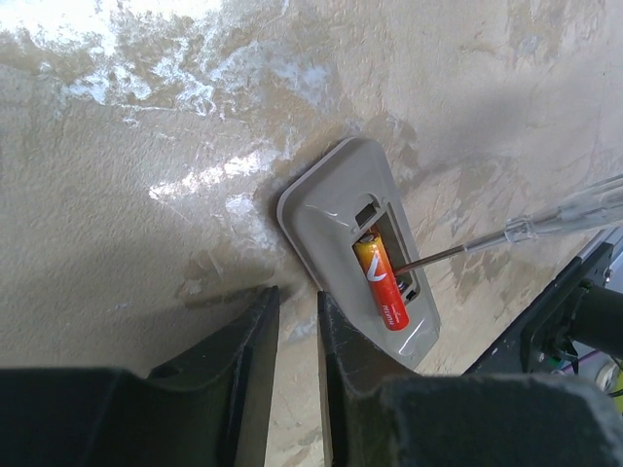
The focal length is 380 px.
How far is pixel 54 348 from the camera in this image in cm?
10.7

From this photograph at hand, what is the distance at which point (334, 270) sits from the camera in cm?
14.3

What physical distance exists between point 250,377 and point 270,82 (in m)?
0.094

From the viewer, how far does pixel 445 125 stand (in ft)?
0.631

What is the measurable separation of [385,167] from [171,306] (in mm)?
92

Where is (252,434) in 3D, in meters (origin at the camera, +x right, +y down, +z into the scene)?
(-0.014, 0.043, 0.082)

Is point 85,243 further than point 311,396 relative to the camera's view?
No

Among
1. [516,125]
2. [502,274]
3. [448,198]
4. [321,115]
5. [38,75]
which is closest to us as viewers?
[38,75]

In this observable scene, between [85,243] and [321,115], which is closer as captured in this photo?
[85,243]

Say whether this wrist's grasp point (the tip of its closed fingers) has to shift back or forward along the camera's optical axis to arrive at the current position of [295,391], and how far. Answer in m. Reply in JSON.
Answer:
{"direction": "forward", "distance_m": 0.029}

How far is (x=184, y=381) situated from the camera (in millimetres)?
66

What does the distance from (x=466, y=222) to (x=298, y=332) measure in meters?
0.131

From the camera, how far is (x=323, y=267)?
0.139 m

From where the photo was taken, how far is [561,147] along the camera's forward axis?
29.5 cm

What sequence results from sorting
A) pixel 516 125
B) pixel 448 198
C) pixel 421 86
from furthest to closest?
pixel 516 125, pixel 448 198, pixel 421 86

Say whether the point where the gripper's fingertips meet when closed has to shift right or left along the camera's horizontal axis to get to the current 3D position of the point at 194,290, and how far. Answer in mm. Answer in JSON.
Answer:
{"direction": "left", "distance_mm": 34}

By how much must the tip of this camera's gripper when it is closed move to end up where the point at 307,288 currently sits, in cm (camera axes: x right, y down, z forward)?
(0.4, -0.2, 1.5)

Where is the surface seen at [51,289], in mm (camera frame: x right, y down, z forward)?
(-72, 14, 102)

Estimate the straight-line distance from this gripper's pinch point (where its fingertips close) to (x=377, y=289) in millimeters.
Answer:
33

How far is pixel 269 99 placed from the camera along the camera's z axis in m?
0.127

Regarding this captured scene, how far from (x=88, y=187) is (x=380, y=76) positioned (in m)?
0.115

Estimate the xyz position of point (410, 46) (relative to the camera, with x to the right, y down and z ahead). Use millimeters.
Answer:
(40, -82, 161)

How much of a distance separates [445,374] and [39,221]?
268 mm

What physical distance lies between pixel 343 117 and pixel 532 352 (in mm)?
323

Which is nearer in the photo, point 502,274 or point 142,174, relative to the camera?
point 142,174

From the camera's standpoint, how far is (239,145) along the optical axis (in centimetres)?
12.5

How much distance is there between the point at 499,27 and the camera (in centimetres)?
19.9
